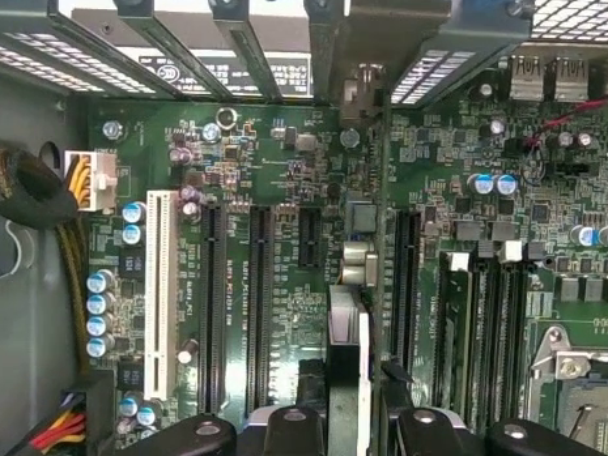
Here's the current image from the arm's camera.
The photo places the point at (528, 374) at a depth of 22 cm.
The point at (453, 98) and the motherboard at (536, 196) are 6 cm apart.
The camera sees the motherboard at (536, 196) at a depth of 22 cm.
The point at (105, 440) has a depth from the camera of 22 cm.
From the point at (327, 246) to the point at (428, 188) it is 5 cm.
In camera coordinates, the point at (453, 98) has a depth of 21 cm.
